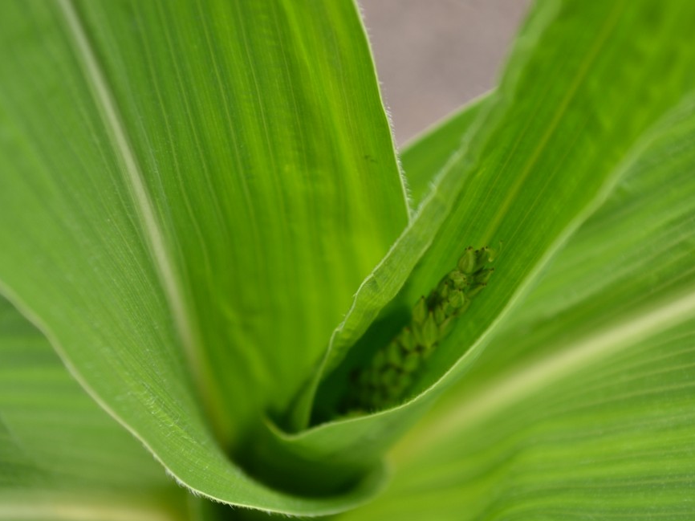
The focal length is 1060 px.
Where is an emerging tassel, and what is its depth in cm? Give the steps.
Pixel: (420, 333)
Edges: (351, 413), (491, 248)
Size in the image = sqrt((491 - 351)^2 + (413 - 248)^2) = 216 px
Physical size ≈ 5.5 cm
Depth = focal length * physical size / size in the image = 1060 * 5.5 / 216 = 27.0 cm
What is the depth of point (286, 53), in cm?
25.6
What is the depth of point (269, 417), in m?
0.339
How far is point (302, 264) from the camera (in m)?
0.306
